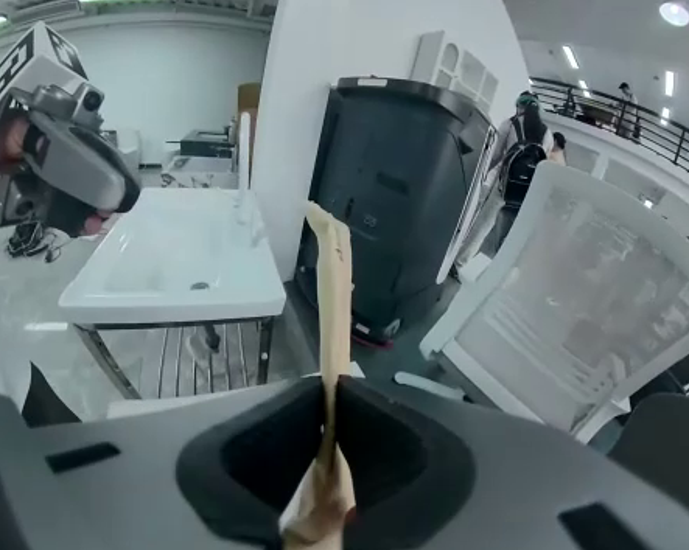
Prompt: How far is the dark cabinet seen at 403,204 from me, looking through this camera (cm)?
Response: About 74.6 cm.

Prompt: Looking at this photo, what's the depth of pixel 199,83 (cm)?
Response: About 264.0 cm.

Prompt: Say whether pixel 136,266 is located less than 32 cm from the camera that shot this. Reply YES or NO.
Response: NO.

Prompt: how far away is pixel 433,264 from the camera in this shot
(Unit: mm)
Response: About 985 mm.

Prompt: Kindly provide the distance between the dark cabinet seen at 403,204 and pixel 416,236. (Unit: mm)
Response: About 125 mm.

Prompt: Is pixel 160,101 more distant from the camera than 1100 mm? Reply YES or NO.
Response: YES.

